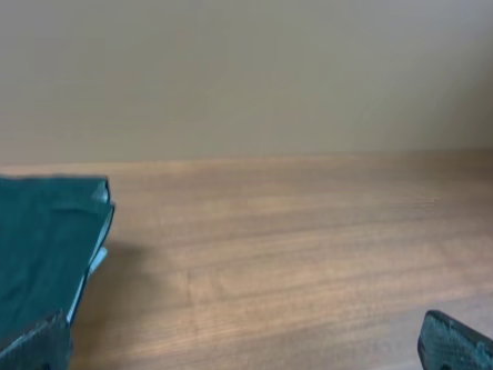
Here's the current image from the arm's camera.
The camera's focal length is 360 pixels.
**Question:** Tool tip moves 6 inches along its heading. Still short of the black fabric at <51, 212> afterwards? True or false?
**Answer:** true

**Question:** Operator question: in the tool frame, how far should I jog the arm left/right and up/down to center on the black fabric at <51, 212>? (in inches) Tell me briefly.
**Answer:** Shift 6.9 inches left and 3.1 inches down.

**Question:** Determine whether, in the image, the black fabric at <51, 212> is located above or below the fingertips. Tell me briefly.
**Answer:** In the image, the black fabric at <51, 212> is above the fingertips.

